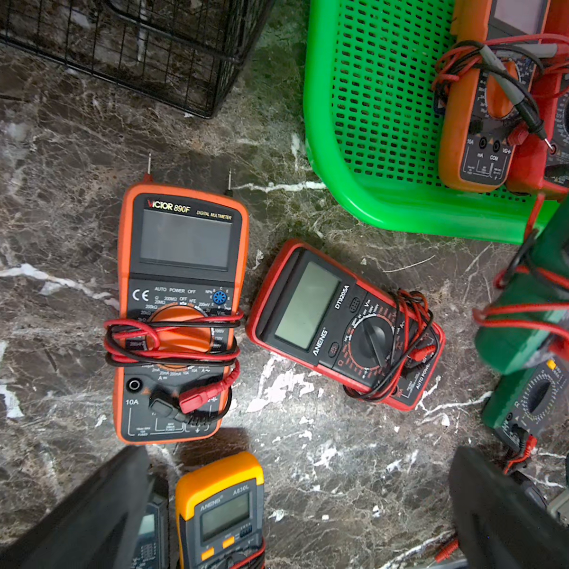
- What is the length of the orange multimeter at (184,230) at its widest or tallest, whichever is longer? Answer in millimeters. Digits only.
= 167
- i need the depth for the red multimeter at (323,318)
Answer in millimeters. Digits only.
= 264
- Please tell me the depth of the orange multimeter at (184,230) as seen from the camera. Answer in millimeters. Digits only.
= 208
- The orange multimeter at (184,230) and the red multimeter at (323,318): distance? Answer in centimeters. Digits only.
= 12.6
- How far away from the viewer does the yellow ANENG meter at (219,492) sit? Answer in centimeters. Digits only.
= 24.7
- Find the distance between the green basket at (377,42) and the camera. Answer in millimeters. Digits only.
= 270
